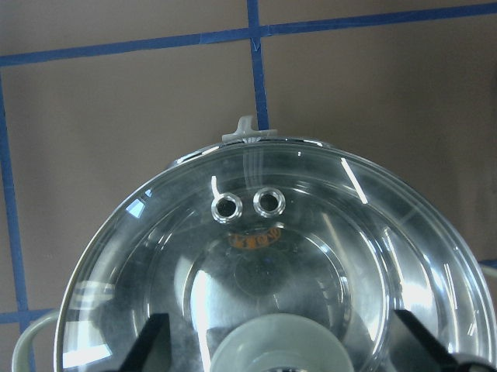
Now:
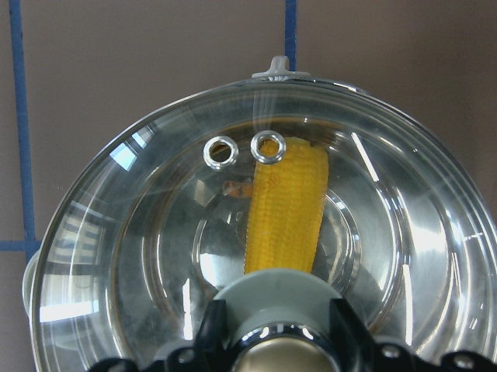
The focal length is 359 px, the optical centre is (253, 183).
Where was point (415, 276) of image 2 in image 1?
hidden
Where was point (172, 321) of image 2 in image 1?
out of view
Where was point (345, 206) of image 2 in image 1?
[328, 249]
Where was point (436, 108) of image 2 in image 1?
[407, 142]
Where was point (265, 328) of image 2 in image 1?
out of view
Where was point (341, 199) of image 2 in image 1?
[323, 243]
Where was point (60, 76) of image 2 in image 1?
[43, 147]
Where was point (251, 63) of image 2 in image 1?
[226, 117]
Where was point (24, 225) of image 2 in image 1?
[16, 296]
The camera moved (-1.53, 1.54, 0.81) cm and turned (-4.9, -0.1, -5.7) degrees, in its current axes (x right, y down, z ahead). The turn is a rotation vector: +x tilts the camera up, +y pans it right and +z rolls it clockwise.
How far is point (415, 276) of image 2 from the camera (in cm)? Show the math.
Match in image 1: hidden, so can't triangulate
Depth by eye ≈ 23.8 cm
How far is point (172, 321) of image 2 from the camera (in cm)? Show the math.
Match in image 1: out of view, so can't triangulate
Depth by eye ≈ 24.3 cm
